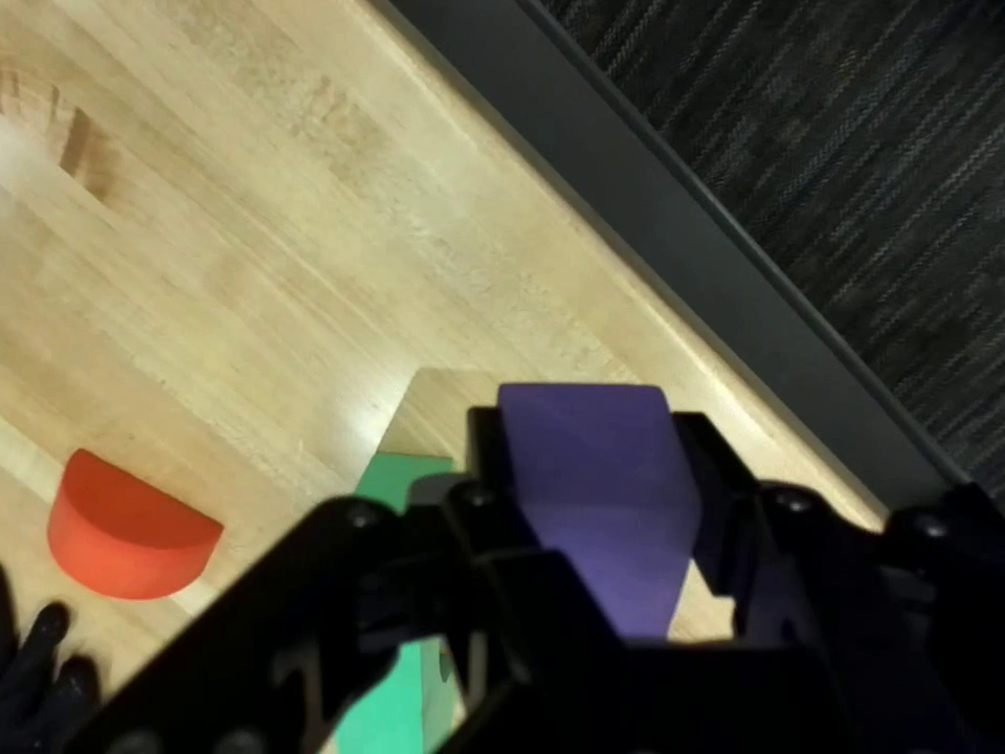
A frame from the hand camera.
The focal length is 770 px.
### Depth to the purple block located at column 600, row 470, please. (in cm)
14.7 cm.

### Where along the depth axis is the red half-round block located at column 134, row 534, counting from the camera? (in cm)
34.8 cm.

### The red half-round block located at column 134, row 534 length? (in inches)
2.9 in.

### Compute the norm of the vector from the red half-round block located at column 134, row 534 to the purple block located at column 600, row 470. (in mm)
271 mm.

